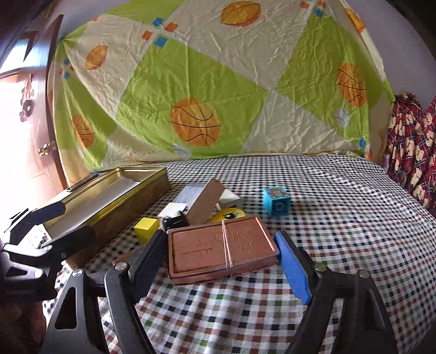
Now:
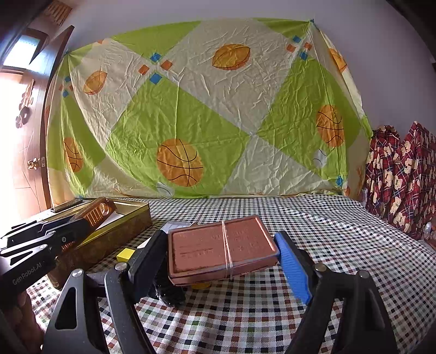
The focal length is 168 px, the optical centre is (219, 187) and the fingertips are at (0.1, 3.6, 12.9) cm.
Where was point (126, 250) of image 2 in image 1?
[144, 220]
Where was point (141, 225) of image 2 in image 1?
[159, 189]
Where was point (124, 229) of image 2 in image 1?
[143, 196]
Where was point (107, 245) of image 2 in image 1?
[126, 215]
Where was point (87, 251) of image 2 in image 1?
[104, 225]
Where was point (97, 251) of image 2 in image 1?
[115, 223]
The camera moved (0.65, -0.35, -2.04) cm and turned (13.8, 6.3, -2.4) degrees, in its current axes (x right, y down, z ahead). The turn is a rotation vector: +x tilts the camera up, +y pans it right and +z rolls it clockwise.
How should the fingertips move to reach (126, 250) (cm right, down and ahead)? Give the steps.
Match in image 1: (144, 220)
Lens distortion: too large to triangulate
Depth by eye ≈ 20.8 cm
Right of the camera ≈ -13.9 cm
Down from the camera ≈ 9.4 cm
From the fingertips = (right, down, depth) − fingertips = (-13.9, 9.4, 20.8) − (0.1, 3.6, 12.9) = (-14.0, 5.8, 7.9) cm
Between the fingers? no
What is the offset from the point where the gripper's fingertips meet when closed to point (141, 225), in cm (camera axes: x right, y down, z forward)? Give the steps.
Match in image 1: (159, 189)
Lens distortion: small
Corrected for the turn = (159, 189) rotated by (-13.8, -6.3, 2.4) degrees = (134, 228)
Parallax in x = 134 − 141 = -7 px, too small to triangulate
Depth by eye ≈ 32.9 cm
Right of the camera ≈ -17.0 cm
Down from the camera ≈ 8.1 cm
From the fingertips = (right, down, depth) − fingertips = (-17.0, 8.1, 32.9) − (0.1, 3.6, 12.9) = (-17.1, 4.5, 20.0) cm
Between the fingers? no
